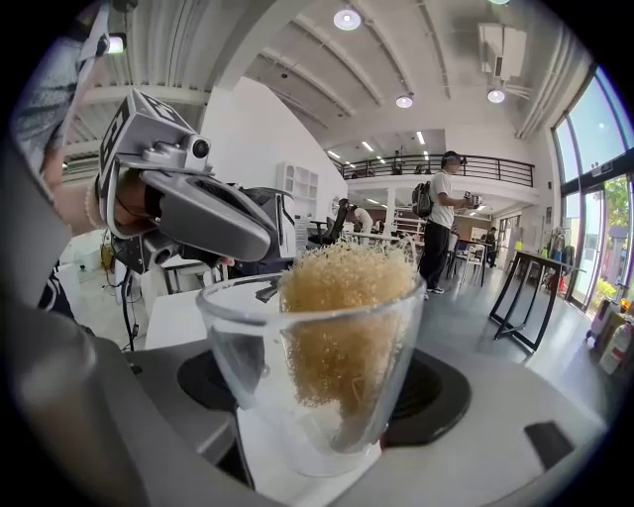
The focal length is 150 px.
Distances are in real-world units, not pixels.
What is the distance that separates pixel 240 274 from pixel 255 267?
0.215 meters

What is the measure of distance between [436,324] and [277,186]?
3.165m

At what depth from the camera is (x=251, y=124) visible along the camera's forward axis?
1.989m

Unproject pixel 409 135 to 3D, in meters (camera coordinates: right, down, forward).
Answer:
(3.799, -5.061, 4.617)

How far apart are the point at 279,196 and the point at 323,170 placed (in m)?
2.605

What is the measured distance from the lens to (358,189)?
5.958 m

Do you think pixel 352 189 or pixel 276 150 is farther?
pixel 352 189

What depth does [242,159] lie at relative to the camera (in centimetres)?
208.9

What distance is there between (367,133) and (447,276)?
20.745 feet

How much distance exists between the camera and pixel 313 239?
2547mm

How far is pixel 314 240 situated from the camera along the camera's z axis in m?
2.542

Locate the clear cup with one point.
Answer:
(298,377)

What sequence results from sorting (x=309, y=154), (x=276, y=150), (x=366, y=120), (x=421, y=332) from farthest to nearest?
(x=366, y=120), (x=309, y=154), (x=276, y=150), (x=421, y=332)

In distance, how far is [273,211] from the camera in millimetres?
1476

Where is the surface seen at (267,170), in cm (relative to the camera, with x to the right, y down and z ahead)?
(-94.0, -162.5, 252.0)

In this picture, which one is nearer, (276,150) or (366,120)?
(276,150)

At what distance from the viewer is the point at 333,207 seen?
13.315ft

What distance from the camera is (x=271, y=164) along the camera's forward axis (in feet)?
8.334
